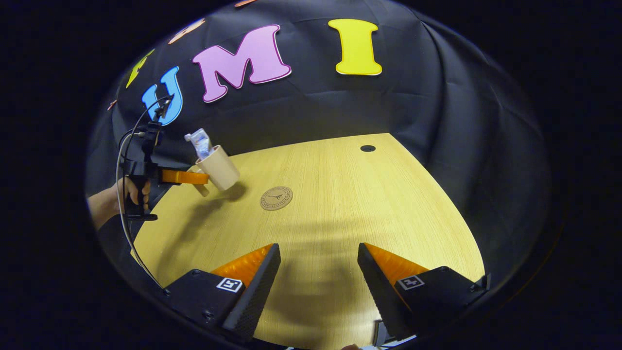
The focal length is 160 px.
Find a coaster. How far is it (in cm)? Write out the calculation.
Pixel: (275, 198)
Edge pixels: (260, 204), (292, 191)
Size in pixels = √((292 − 260)² + (204 − 191)²) = 35 px
Physical size ≈ 9.4 cm
Distance from the camera = focal length × physical size / size in pixels = 160 × 9.4 / 35 = 43.0 cm
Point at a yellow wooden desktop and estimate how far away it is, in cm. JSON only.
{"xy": [340, 204], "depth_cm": 34.2}
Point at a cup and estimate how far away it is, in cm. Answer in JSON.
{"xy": [218, 167], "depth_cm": 30.8}
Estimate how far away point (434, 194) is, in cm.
29.0
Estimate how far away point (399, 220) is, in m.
0.268
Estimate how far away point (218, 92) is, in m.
0.424
